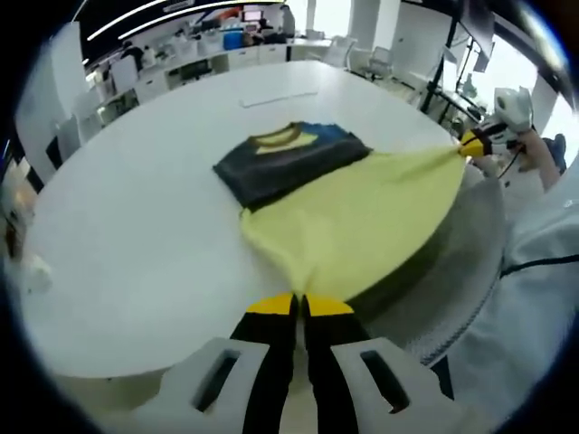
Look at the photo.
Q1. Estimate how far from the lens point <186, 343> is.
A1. Approx. 189 mm

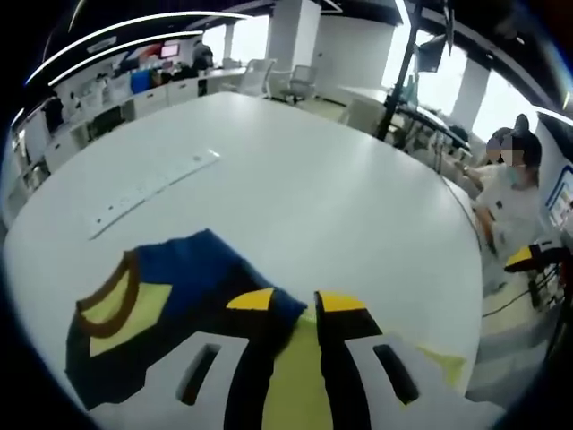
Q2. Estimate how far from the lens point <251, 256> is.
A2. Approx. 209 mm

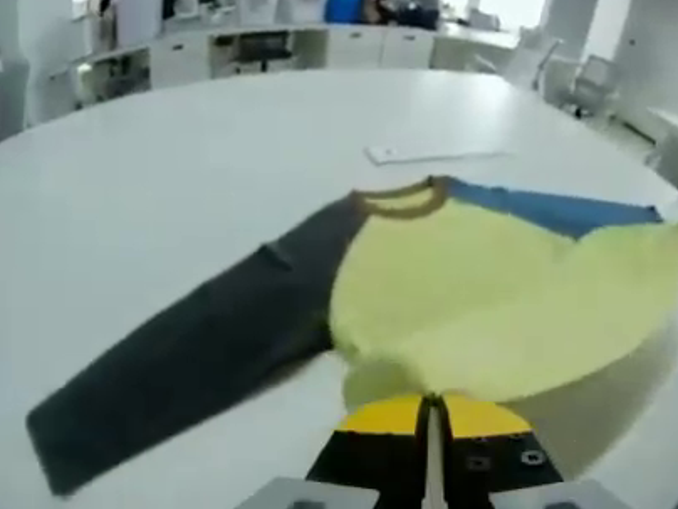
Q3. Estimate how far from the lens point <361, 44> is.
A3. Approx. 2113 mm

